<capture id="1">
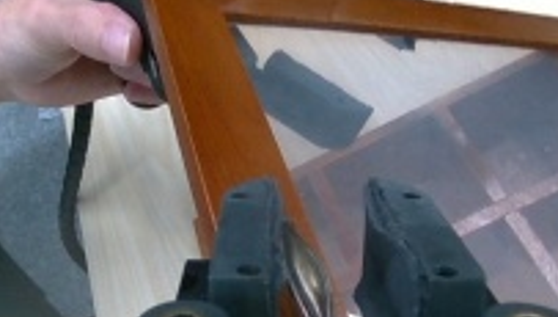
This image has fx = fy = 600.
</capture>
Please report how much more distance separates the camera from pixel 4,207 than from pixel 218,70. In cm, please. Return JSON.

{"estimate_cm": 160.6}

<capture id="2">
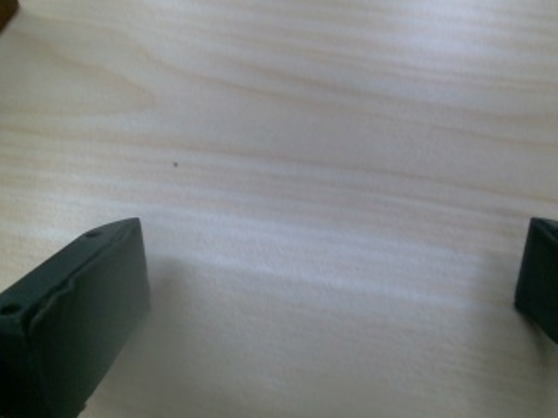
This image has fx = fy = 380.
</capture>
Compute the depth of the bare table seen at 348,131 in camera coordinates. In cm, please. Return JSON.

{"estimate_cm": 13.6}

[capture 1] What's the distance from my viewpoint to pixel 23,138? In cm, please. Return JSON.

{"estimate_cm": 196.7}

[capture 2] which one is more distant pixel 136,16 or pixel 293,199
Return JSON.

{"estimate": "pixel 136,16"}

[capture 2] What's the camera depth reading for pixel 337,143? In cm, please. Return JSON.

{"estimate_cm": 13.4}

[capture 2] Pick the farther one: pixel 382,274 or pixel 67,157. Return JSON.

{"estimate": "pixel 67,157"}

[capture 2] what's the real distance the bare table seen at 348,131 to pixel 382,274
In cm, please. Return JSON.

{"estimate_cm": 5.3}

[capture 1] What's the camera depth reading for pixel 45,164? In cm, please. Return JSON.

{"estimate_cm": 184.5}

